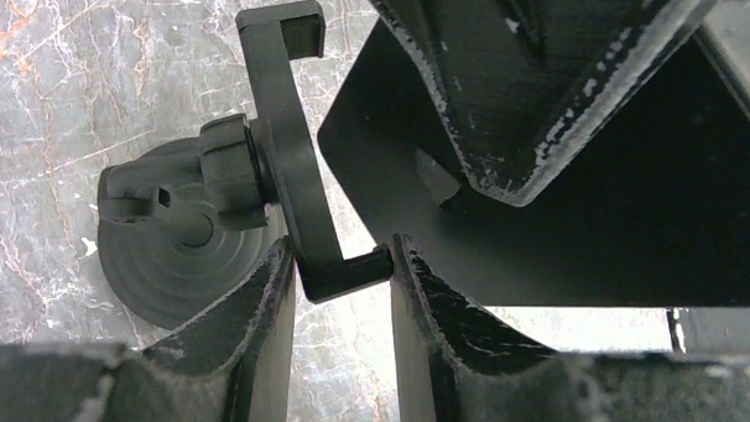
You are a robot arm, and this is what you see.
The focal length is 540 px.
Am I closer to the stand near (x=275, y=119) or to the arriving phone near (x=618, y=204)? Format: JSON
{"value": "stand"}

